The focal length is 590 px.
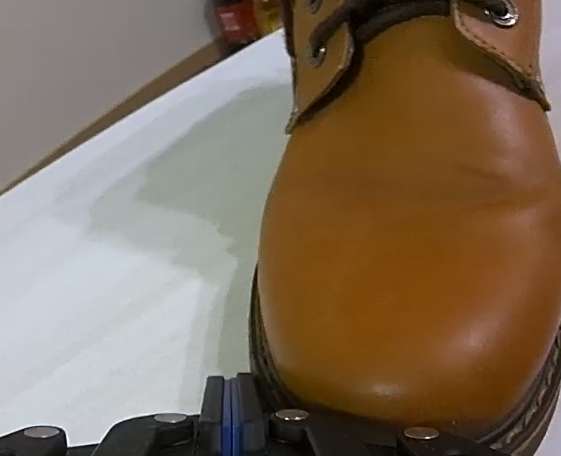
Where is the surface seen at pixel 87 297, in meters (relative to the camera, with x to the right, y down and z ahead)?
(-0.103, 0.037, 0.303)

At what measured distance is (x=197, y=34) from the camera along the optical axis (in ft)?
6.633

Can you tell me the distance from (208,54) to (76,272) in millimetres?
1880

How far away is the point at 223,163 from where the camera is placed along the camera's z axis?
1.170ft

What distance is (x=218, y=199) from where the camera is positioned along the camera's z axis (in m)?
0.331

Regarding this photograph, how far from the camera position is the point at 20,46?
5.255 feet

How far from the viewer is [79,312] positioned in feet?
0.966

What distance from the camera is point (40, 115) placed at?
5.707 ft

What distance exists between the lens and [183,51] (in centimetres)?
201.0

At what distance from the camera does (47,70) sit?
1696 millimetres

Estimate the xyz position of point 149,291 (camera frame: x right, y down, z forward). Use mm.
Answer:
(-66, 32, 292)

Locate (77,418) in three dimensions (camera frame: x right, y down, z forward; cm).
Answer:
(-9.1, 8.6, 24.6)

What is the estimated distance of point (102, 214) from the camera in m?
0.355
